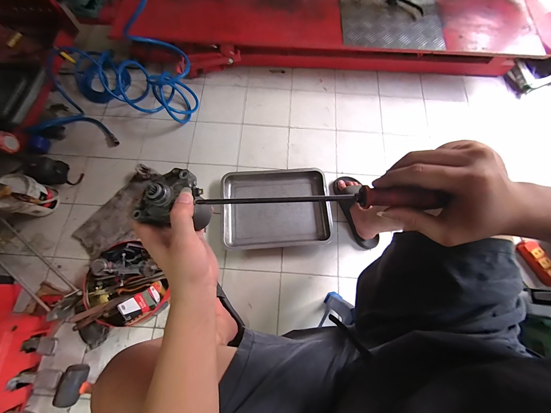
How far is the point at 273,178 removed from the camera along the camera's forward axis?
3.030ft

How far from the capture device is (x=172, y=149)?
3.134 ft

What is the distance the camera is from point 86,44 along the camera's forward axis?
43.02 inches

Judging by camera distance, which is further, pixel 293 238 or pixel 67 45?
pixel 67 45

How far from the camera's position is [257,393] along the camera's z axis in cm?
31.7

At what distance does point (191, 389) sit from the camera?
0.798ft

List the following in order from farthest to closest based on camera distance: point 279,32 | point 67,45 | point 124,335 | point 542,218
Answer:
point 67,45
point 279,32
point 124,335
point 542,218

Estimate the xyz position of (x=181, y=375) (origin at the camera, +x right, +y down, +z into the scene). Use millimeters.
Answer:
(-96, 173, 242)

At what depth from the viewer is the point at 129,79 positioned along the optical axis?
106.6 cm

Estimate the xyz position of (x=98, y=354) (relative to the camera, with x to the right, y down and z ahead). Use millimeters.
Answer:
(-551, 461, 736)

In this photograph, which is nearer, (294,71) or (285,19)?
(285,19)

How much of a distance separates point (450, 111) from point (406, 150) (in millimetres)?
299

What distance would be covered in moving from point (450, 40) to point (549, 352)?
112.7 cm

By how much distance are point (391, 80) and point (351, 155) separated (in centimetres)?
43.5

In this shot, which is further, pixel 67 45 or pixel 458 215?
pixel 67 45

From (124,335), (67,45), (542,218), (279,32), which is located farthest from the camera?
(67,45)

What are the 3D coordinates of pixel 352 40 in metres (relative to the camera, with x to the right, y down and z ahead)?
(0.307, -0.662, 0.945)

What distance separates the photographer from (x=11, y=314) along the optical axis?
702 millimetres

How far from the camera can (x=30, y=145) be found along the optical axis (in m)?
0.871

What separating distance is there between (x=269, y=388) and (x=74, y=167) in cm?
104.2

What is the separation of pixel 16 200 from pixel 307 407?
1.017 meters

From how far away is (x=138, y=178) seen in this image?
2.983 ft

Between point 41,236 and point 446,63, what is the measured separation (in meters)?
1.796
